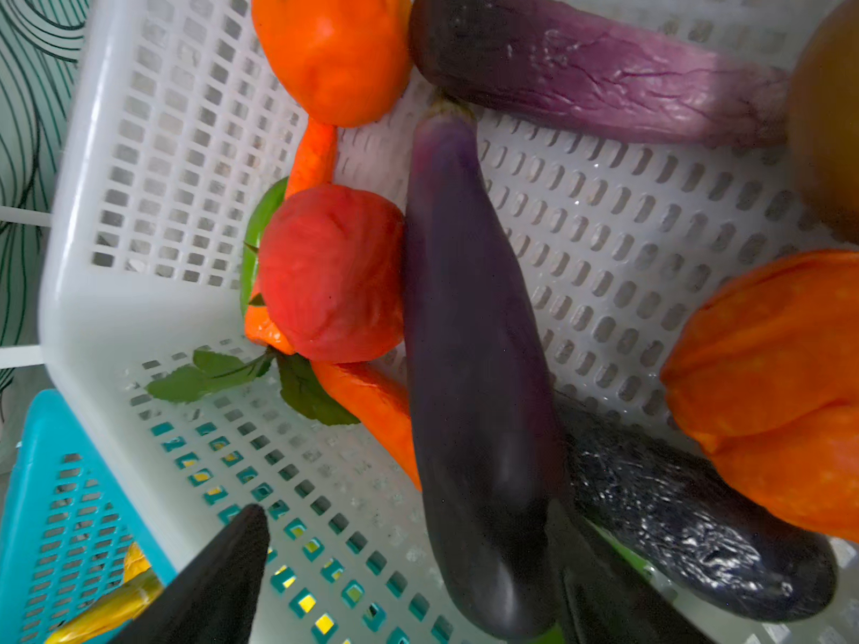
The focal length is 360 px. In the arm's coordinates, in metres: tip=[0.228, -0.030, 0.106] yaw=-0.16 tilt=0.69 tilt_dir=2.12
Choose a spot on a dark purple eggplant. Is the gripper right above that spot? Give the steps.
Dark purple eggplant: pixel (477, 390)
Going straight down, the gripper lands at: (427, 495)
Error right in the picture ≈ 0.015 m
Error up in the picture ≈ 0.031 m
Picture right, in the arm's axes = (cos(yaw), sin(yaw)) = (cos(-0.16), sin(-0.16)) = (0.987, -0.159)
Picture up, in the arm's axes = (-sin(yaw), cos(yaw)) = (0.159, 0.987)
Move = error right × picture right + error up × picture up = 0.015 × (0.987, -0.159) + 0.031 × (0.159, 0.987) = (0.020, 0.028) m
Goal = tip + move = (0.228, -0.030) + (0.020, 0.028) = (0.248, -0.002) m
Length of the move = √(0.020² + 0.028²) = 0.034 m
Lined up (within 0.02 m)? 0.034 ≥ 0.02, so no
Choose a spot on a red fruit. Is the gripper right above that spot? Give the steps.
Red fruit: pixel (330, 272)
Going straight down, the gripper lands at: (427, 495)
Error right in the picture ≈ -0.038 m
Error up in the picture ≈ 0.067 m
Picture right, in the arm's axes = (cos(yaw), sin(yaw)) = (cos(-0.16), sin(-0.16)) = (0.987, -0.159)
Picture up, in the arm's axes = (-sin(yaw), cos(yaw)) = (0.159, 0.987)
Move = error right × picture right + error up × picture up = -0.038 × (0.987, -0.159) + 0.067 × (0.159, 0.987) = (-0.027, 0.072) m
Goal = tip + move = (0.228, -0.030) + (-0.027, 0.072) = (0.201, 0.042) m
Length of the move = √((-0.027)² + 0.072²) = 0.077 m
Lined up (within 0.02 m)? 0.077 ≥ 0.02, so no
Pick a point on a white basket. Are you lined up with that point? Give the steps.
White basket: pixel (153, 167)
Going straight down, the gripper lands at: (427, 495)
Error right in the picture ≈ -0.149 m
Error up in the picture ≈ 0.124 m
Picture right, in the arm's axes = (cos(yaw), sin(yaw)) = (cos(-0.16), sin(-0.16)) = (0.987, -0.159)
Picture up, in the arm's axes = (-sin(yaw), cos(yaw)) = (0.159, 0.987)
Move = error right × picture right + error up × picture up = -0.149 × (0.987, -0.159) + 0.124 × (0.159, 0.987) = (-0.127, 0.146) m
Goal = tip + move = (0.228, -0.030) + (-0.127, 0.146) = (0.101, 0.116) m
Length of the move = √((-0.127)² + 0.146²) = 0.194 m
Lined up (within 0.02 m)? 0.194 ≥ 0.02, so no
